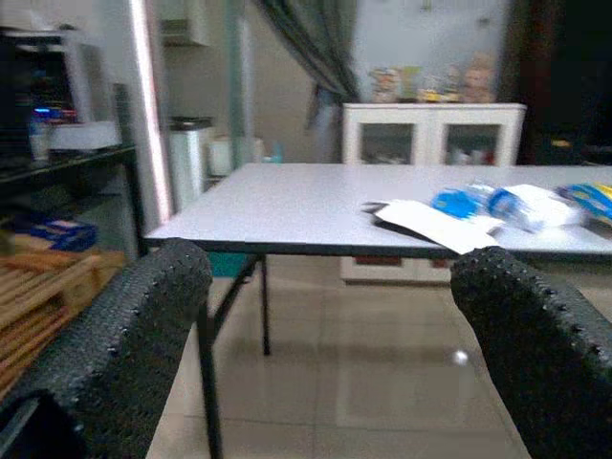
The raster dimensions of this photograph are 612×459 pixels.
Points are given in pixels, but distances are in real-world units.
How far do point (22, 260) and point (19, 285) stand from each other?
0.327 ft

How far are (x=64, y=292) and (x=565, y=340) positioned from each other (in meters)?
1.45

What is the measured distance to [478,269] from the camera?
93 millimetres

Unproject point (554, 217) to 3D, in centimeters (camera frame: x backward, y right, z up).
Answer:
(-62.3, 40.4, 1.4)

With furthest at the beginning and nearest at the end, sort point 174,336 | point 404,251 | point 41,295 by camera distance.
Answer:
point 41,295
point 404,251
point 174,336

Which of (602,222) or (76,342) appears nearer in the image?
(76,342)

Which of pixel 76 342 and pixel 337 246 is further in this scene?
pixel 337 246

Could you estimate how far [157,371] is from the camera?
74 millimetres

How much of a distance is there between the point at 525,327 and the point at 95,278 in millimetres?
1275

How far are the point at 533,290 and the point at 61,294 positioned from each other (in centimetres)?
143.0

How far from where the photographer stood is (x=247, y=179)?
1018mm

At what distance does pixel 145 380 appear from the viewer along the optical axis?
0.228ft

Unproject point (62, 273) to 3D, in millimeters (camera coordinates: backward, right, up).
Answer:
(-1062, -664, -129)

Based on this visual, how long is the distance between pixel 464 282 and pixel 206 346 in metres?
0.72

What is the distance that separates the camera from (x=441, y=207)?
28.13 inches

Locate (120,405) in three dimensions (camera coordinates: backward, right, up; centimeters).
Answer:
(-6.3, -3.0, -2.9)

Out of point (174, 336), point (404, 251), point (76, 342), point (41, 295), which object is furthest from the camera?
point (41, 295)

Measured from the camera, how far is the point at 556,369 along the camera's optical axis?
0.07 meters

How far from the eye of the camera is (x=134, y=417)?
0.07 m

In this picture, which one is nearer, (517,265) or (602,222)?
(517,265)

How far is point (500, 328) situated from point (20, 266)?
1292 millimetres

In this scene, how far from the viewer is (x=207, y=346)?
746mm

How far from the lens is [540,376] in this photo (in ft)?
0.23
